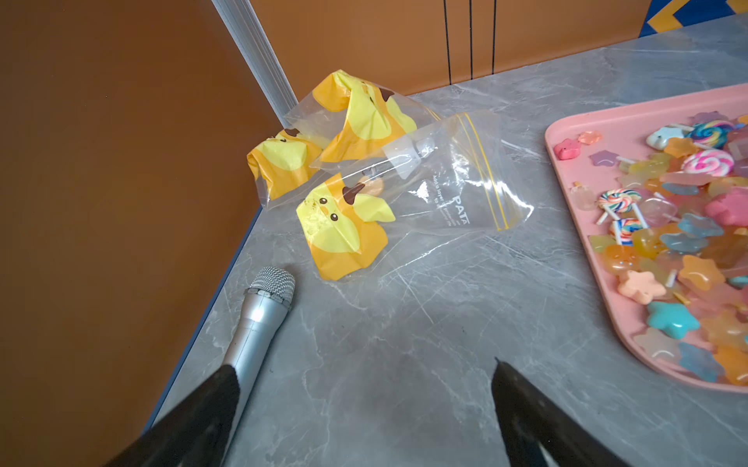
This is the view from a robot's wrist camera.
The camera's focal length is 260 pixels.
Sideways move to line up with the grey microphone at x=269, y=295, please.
About 3.6 inches to the left, I think.
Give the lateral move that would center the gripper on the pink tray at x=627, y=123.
11.3 inches to the right to line up with the pink tray at x=627, y=123.
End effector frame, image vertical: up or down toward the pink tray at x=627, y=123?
Move up in the image.
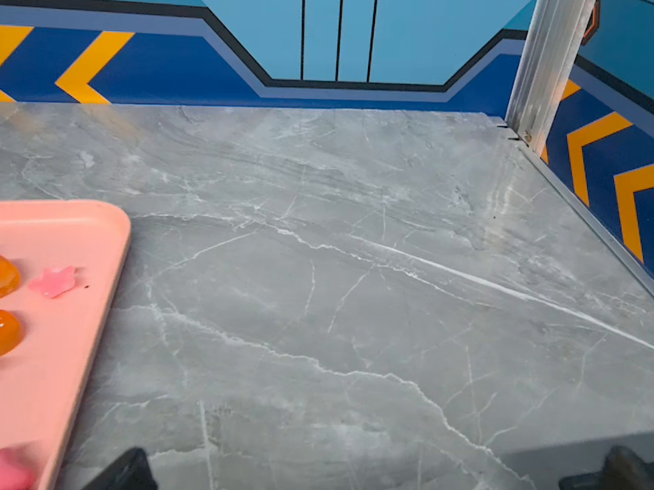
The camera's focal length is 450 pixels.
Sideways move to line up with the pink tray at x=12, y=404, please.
About 6.1 inches to the left, I think.
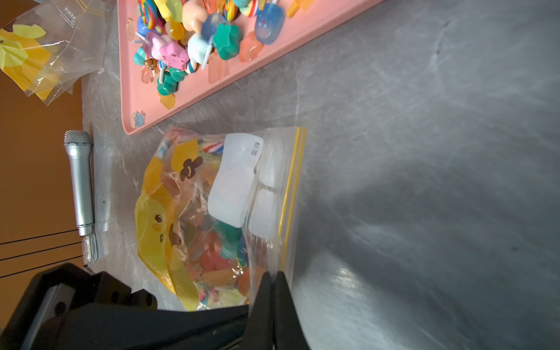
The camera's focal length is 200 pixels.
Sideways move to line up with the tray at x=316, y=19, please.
About 0.9 inches to the right, I think.
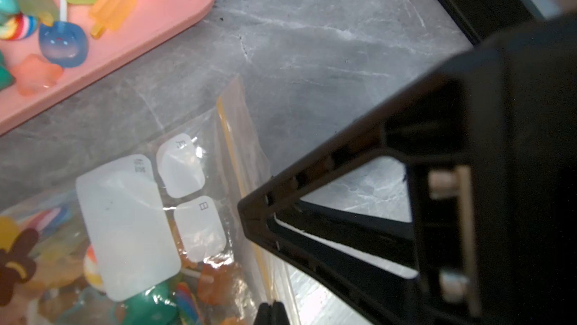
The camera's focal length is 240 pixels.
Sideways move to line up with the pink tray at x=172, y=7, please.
About 2.4 inches to the left, I think.
